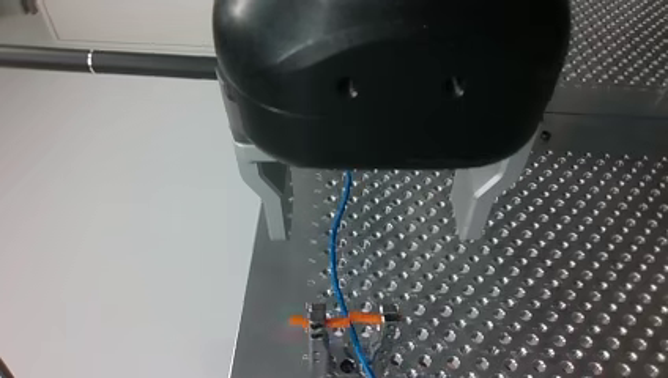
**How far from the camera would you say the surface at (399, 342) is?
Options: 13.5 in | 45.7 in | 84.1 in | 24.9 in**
13.5 in

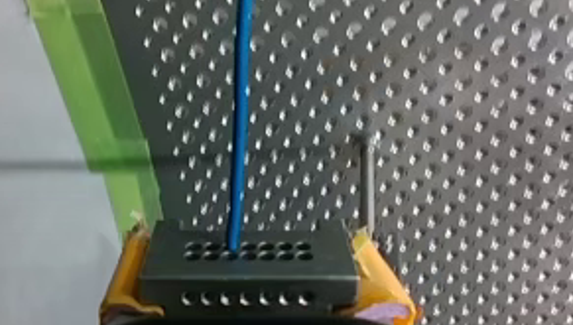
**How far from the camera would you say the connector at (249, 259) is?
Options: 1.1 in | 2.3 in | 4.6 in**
4.6 in

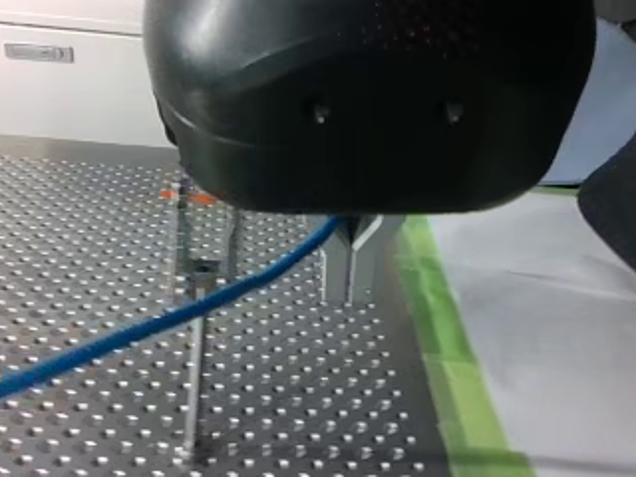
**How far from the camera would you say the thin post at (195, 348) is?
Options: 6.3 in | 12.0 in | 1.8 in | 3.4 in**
12.0 in

